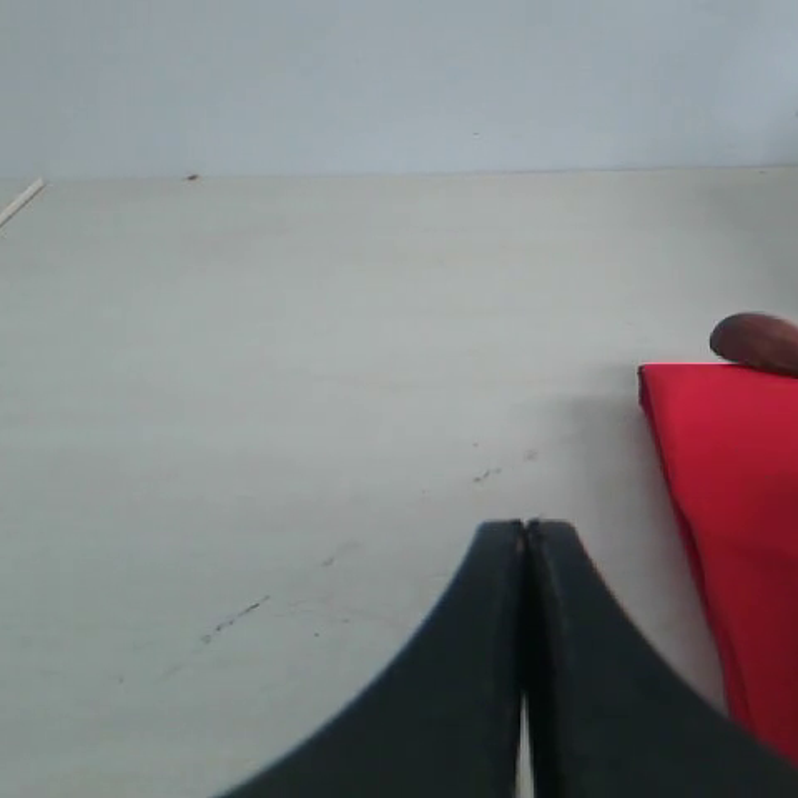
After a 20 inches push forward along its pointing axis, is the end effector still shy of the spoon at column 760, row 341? no
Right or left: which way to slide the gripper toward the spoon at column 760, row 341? right
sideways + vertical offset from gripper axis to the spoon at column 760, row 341 4.7 inches right, 2.5 inches down
